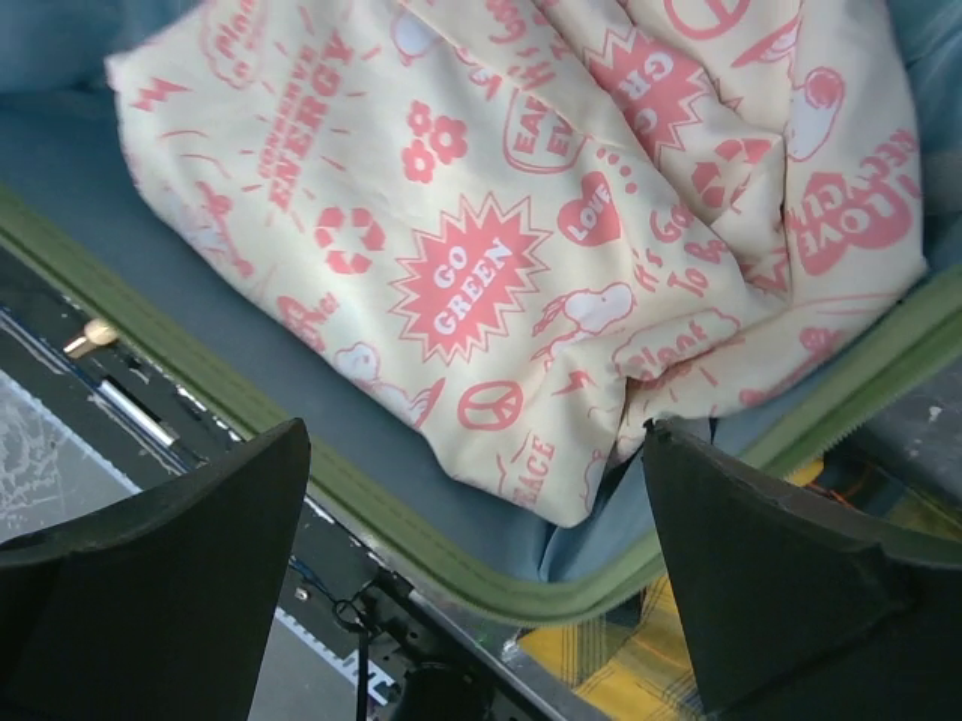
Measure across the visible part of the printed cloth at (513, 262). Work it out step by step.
Actual span ~ 28.5 cm
Opposite edges: (211, 262), (923, 262)
Span in the image = 923 - 211 = 712 px
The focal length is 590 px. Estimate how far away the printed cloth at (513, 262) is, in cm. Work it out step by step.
Distance = focal length * actual span / span in the image = 590 * 28.5 / 712 = 23.6 cm
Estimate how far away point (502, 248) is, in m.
0.23
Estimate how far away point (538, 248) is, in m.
0.23
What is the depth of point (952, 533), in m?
0.28
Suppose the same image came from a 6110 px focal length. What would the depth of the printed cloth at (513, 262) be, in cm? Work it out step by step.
Distance = focal length * actual span / span in the image = 6110 * 28.5 / 712 = 244.6 cm
